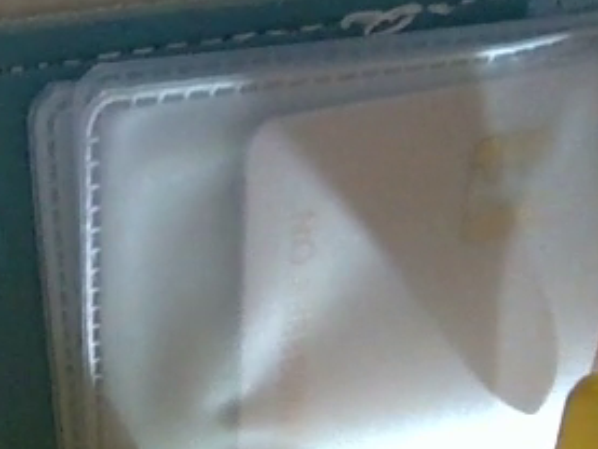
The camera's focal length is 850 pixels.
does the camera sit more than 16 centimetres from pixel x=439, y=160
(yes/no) no
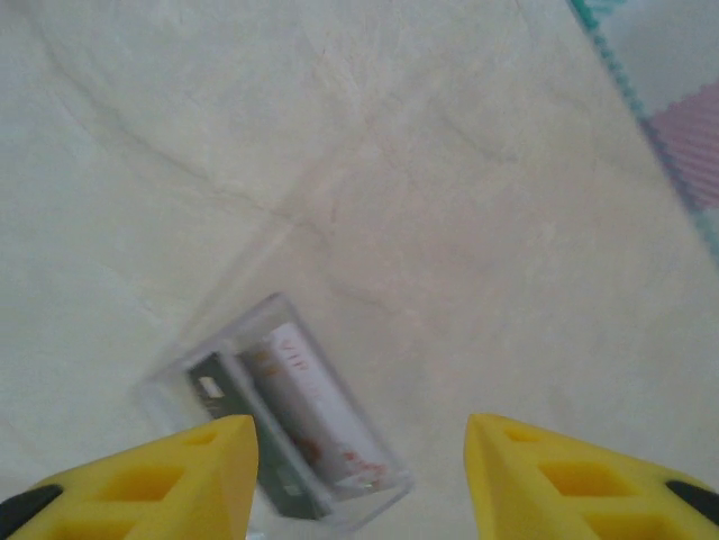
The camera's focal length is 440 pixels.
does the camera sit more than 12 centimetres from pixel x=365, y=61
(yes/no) yes
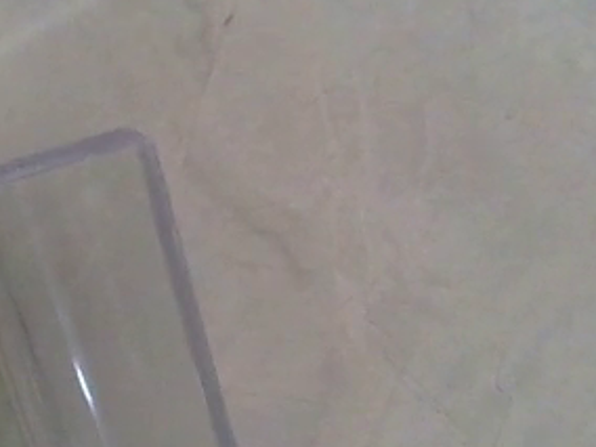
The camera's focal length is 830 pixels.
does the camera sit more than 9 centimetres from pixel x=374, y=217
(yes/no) yes
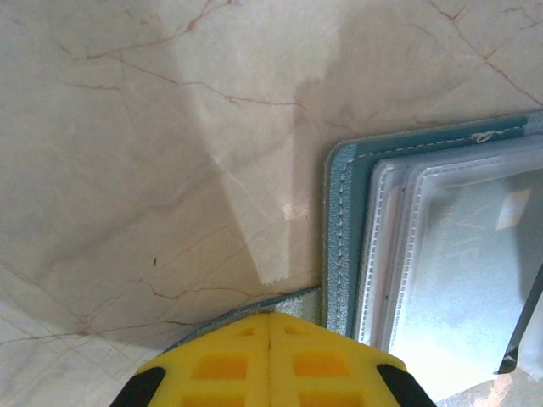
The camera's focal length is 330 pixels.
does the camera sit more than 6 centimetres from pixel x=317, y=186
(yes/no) yes
